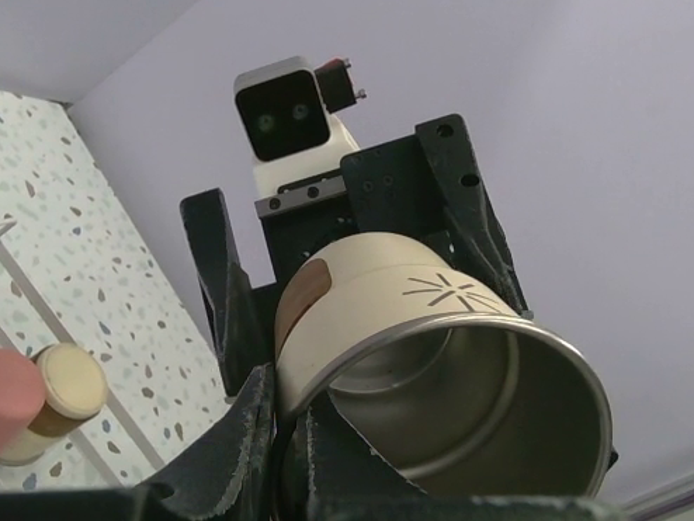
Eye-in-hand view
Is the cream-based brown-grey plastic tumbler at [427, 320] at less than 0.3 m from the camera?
Yes.
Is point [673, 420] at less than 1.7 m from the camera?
Yes.
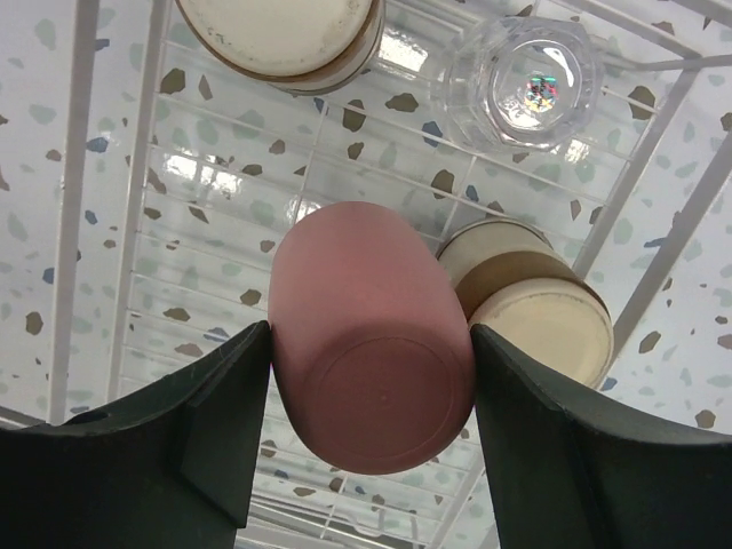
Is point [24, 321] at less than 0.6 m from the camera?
Yes.
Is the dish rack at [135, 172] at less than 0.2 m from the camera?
No.
